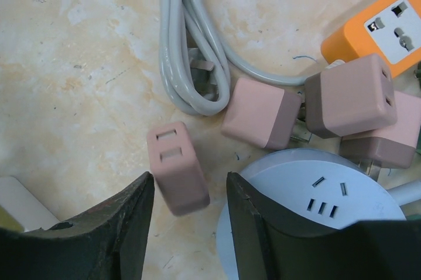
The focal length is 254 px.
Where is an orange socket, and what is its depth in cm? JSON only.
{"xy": [386, 28], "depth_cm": 16.3}
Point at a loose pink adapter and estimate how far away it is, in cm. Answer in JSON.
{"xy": [177, 169], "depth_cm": 13.6}
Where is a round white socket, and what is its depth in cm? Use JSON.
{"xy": [325, 192], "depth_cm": 13.8}
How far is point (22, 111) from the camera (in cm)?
19.4
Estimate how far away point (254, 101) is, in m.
0.17
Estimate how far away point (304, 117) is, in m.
0.18
